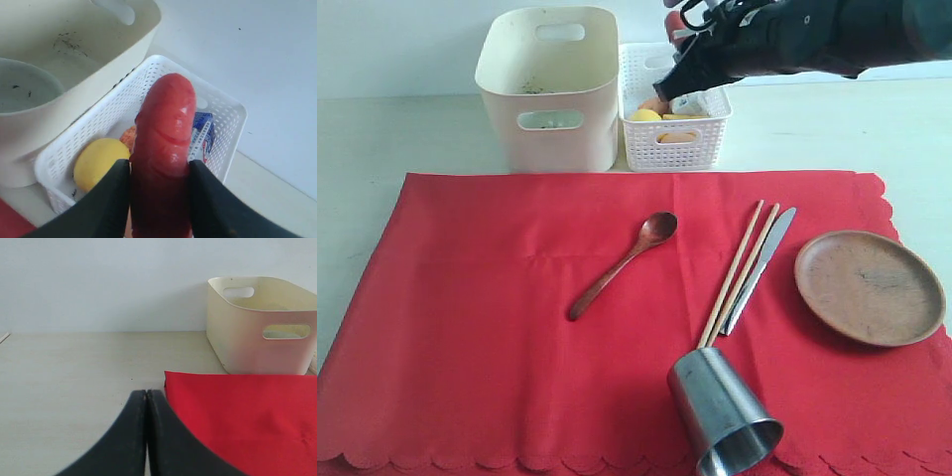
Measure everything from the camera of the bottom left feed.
The separation between the fingertips and the red cloth at (x=242, y=420) measures 31.6 cm.
